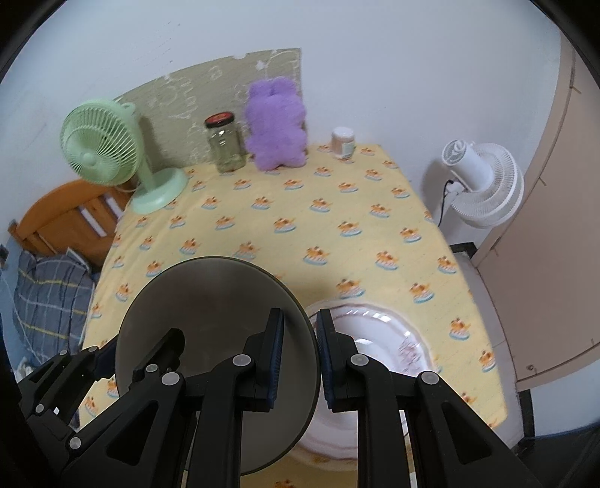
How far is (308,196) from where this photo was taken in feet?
1.501

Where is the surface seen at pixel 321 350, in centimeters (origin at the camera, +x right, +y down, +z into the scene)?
(1.0, 3.8, 9.0)

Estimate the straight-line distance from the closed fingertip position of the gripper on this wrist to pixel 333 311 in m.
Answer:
0.141

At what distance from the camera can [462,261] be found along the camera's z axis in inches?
46.25

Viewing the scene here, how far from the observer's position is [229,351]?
0.146m

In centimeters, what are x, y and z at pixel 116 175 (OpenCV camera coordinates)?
(-37.1, -16.7, 34.0)

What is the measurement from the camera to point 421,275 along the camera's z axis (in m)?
0.339

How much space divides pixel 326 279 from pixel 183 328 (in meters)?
0.242

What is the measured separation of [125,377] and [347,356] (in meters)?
0.129

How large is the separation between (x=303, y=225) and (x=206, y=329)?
297mm

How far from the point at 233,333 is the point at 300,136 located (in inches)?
17.99

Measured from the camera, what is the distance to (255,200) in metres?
0.460

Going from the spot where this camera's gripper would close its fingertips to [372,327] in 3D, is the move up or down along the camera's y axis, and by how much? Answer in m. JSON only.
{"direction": "down", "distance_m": 0.047}

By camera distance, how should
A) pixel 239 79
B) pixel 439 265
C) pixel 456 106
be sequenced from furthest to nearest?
pixel 456 106 → pixel 239 79 → pixel 439 265

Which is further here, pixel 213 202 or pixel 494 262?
pixel 494 262

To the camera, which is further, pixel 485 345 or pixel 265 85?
pixel 265 85

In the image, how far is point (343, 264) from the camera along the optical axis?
36.0 cm

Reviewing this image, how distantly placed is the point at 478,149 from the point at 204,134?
810 mm

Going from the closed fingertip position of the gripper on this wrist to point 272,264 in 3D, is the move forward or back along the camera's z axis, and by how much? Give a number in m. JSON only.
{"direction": "forward", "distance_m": 0.238}

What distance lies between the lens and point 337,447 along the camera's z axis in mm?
176

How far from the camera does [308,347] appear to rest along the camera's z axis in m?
0.103

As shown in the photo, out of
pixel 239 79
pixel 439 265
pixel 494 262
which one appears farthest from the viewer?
pixel 494 262

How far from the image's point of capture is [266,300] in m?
0.127

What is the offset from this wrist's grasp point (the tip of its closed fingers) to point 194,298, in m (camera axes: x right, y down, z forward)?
(-0.070, -0.009, 0.011)

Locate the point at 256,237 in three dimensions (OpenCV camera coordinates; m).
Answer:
(-0.074, -0.035, 0.402)

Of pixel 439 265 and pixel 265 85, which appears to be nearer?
pixel 439 265

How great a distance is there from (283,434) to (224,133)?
21.02 inches
